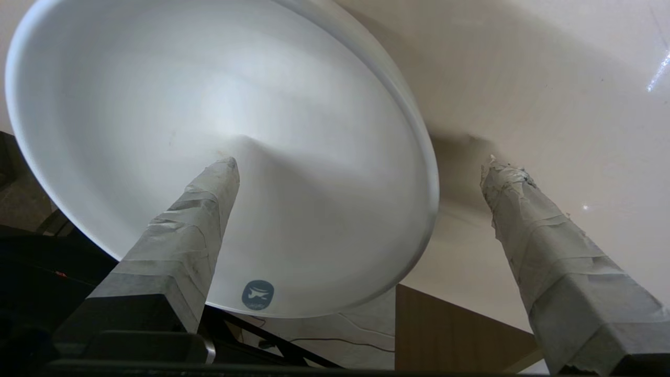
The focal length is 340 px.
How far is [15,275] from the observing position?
34.8cm

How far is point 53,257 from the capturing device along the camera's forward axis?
1.249ft

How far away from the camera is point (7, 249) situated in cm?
36.6

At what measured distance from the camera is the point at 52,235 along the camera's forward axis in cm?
40.4

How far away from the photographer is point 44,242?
1.283 ft

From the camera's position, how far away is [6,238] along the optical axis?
0.38 m

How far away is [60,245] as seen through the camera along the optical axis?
397 mm
